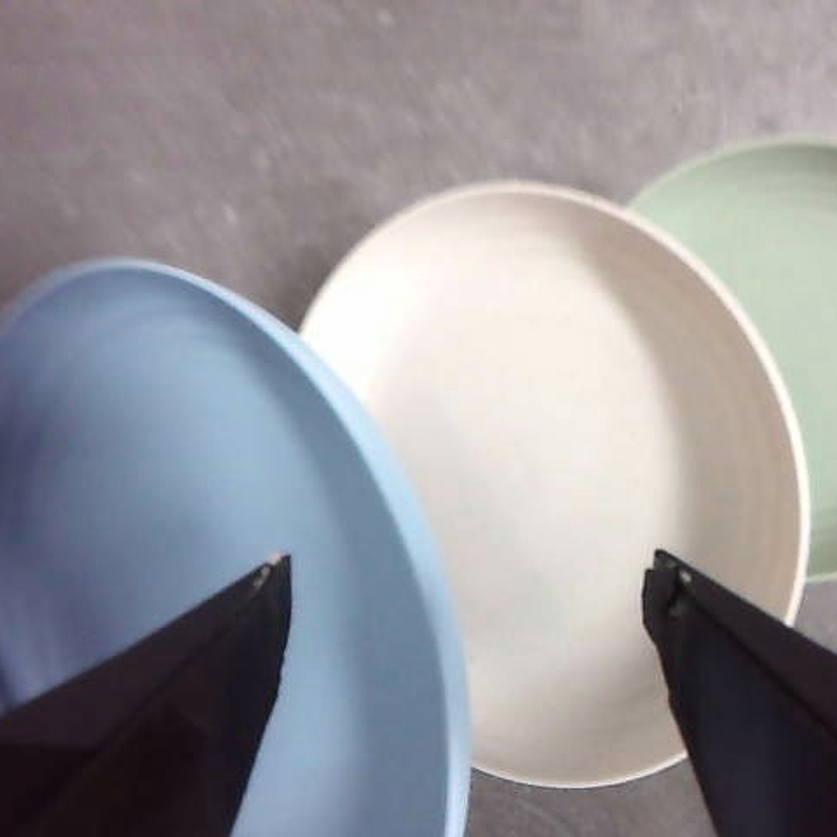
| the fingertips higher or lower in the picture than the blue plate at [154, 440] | lower |
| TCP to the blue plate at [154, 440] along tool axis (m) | 0.10 |
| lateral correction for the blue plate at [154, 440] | left |
